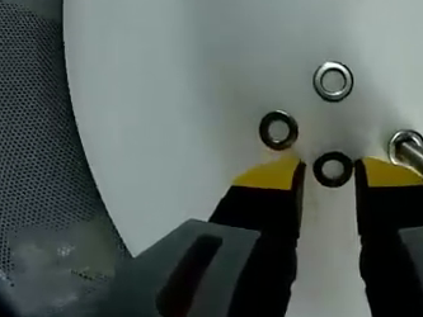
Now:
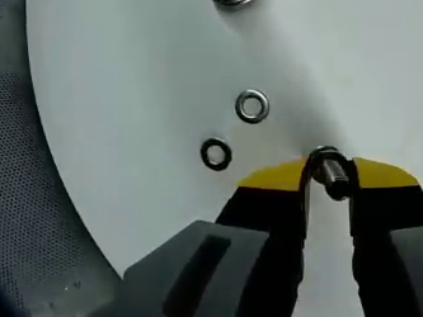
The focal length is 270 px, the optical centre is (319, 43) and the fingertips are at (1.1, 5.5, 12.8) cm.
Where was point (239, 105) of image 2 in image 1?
[317, 79]
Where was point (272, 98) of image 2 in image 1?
[356, 77]
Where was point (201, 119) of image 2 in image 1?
[265, 91]
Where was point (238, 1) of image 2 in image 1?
out of view
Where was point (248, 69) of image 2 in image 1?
[333, 38]
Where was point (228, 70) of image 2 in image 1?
[309, 36]
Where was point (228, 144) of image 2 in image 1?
[296, 121]
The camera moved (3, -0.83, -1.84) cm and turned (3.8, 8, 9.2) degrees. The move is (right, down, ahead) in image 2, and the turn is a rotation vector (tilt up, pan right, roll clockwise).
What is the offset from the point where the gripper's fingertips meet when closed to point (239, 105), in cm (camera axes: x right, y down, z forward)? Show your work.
In image 1: (317, 79)
Lens distortion: too large to triangulate
Depth ≈ 14.5 cm
Right of the camera ≈ -4.5 cm
Down from the camera ≈ 3.5 cm
From the fingertips = (right, down, depth) − fingertips = (-4.5, 3.5, 14.5) − (1.1, 5.5, 12.8) = (-5.6, -2.0, 1.7) cm
Would the fingertips close on that exact spot? no
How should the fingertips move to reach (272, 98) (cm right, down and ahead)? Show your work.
In image 1: (356, 77)
Lens distortion: small
With the camera's turn undone = (356, 77) rotated by (-3.8, -8, -9.2) degrees = (325, 91)
Shift in x = 325 − 272 = 53 px
Pixels from centre = 325 − 319 = 6 px
Depth = (focal length × move right − pixels from centre × move ahead) / shift = (270 × 3 − 6 × (-1.84)) / 53 = (810 − (-11.04)) / 53 = 821.04 / 53 = 15.5 cm
Right of the camera = (x − centre x) × depth / focal length = (272 − 319) × 15.5 / 270 = -2.7 cm
Down from the camera = (y − centre y) × depth / focal length = (98 − 43) × 15.5 / 270 = 3.2 cm
From the fingertips = (right, down, depth) − fingertips = (-2.7, 3.2, 15.5) − (1.1, 5.5, 12.8) = (-3.8, -2.3, 2.7) cm
Would the fingertips close on that exact spot? no
